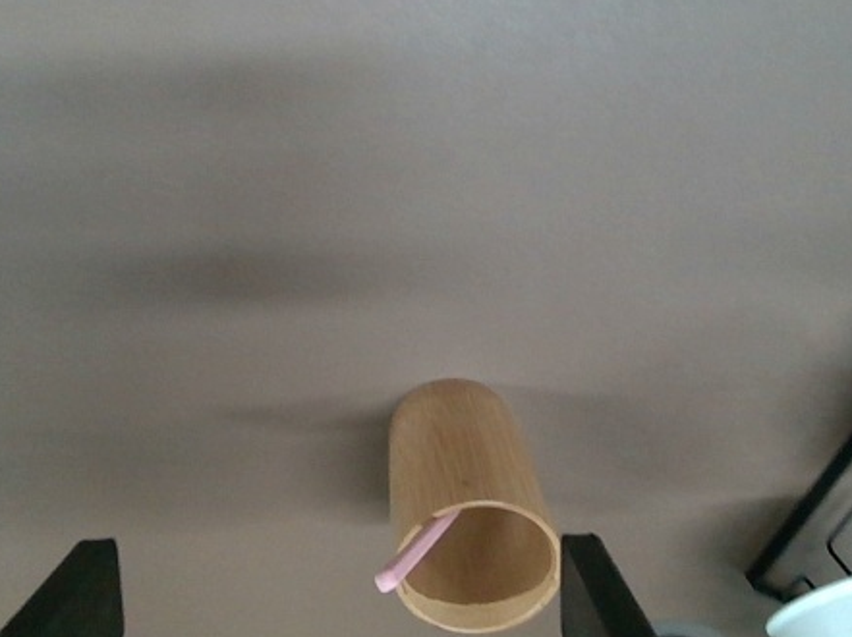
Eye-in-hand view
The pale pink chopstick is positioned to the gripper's right.
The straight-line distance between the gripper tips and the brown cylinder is 226 millimetres.
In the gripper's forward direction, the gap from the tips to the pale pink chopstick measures 174 millimetres.
